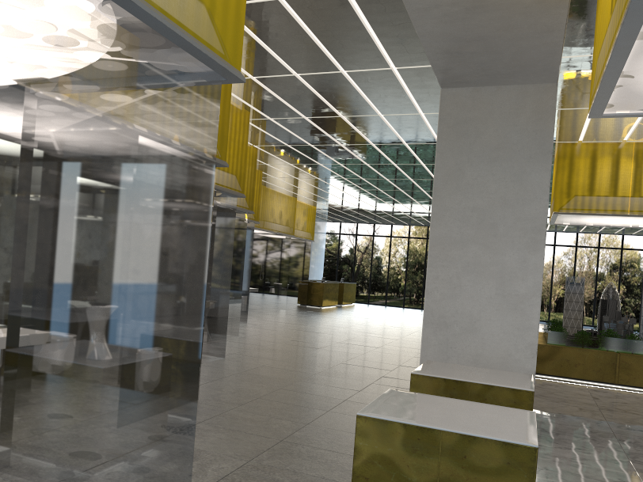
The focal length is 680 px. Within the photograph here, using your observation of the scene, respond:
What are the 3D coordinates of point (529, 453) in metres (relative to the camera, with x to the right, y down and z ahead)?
(1.45, 1.55, 5.45)

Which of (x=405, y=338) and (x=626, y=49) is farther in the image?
(x=405, y=338)

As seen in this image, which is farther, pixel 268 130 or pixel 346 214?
pixel 346 214

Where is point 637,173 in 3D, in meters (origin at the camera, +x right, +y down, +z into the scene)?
(7.18, -1.57, 18.57)

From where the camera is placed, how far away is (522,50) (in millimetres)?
9887

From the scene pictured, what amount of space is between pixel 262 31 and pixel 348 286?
37590mm

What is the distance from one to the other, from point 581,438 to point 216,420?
19.0 ft

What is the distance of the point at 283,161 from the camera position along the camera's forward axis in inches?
937

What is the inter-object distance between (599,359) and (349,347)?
633cm

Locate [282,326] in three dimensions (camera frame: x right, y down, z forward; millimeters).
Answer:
(-1484, 3256, 26210)

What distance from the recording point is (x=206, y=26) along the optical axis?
516 cm

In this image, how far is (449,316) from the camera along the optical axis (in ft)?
38.1

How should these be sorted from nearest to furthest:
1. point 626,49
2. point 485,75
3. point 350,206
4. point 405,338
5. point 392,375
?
point 626,49 < point 485,75 < point 392,375 < point 405,338 < point 350,206

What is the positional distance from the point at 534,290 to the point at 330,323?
19223mm

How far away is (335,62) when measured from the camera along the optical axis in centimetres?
1244

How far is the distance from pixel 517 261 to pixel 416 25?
4253mm

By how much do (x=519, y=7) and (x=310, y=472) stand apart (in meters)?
5.68

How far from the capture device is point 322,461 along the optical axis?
8364mm

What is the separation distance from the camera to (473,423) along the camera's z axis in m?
5.98

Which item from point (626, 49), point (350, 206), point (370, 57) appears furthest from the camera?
point (350, 206)

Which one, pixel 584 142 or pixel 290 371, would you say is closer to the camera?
pixel 290 371

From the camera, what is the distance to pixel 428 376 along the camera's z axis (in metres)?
8.60

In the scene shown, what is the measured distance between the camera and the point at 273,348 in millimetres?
18926
